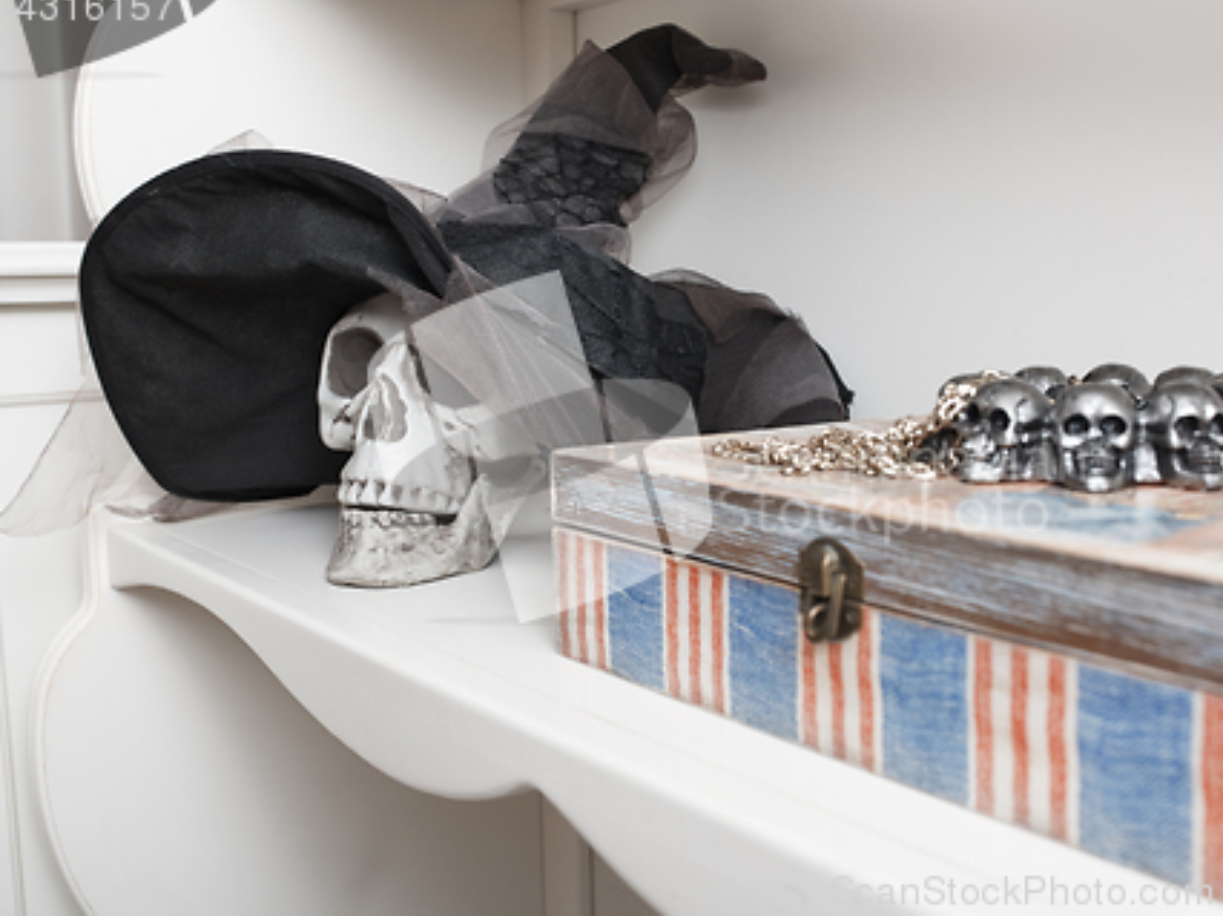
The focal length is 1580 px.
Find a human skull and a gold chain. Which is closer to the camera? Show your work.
Human skull: at (403, 458), depth: about 63.9 cm
Gold chain: at (862, 443), depth: about 51.1 cm
Compare the depths: 51.1 < 63.9
Closer: gold chain
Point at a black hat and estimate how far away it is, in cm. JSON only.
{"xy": [351, 239], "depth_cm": 63.8}
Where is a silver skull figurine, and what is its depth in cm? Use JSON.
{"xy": [1189, 435], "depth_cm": 45.4}
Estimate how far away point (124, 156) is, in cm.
77.7
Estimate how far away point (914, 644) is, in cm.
43.6
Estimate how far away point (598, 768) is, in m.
0.46
